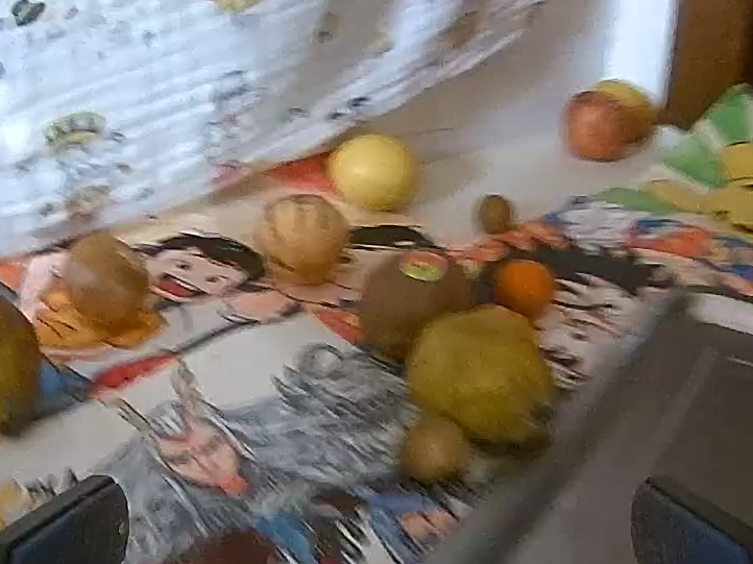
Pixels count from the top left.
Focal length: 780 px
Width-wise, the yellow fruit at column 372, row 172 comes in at 62 mm.
